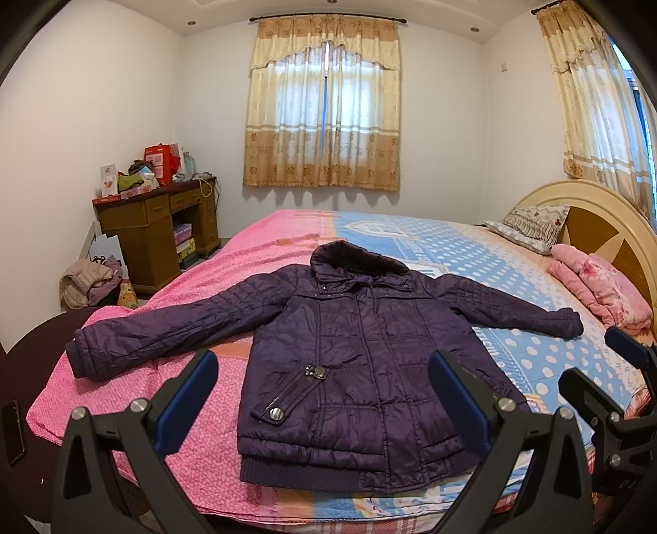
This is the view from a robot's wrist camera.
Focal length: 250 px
* **bed in view:** YES
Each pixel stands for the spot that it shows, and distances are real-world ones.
* **the point at (x=388, y=235) / the point at (x=474, y=147) distance:** 1.79 meters
* **the point at (x=343, y=88) depth:** 1.76 meters
* **depth diff the pillow located at (x=530, y=226) - the point at (x=458, y=287):** 0.65 meters
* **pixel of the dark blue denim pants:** not visible
